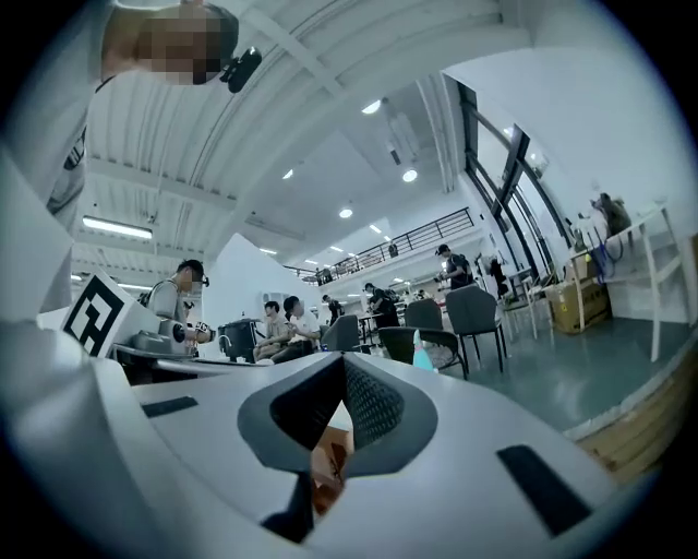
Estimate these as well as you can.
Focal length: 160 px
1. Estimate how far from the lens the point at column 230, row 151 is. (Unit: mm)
1288 mm
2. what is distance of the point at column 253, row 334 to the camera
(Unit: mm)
2566 mm
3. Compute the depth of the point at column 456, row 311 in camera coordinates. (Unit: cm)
127.0 cm
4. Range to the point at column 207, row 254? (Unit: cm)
279.0 cm
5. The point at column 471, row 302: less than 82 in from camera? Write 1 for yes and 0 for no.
1
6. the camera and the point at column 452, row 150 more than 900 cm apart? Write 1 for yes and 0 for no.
0
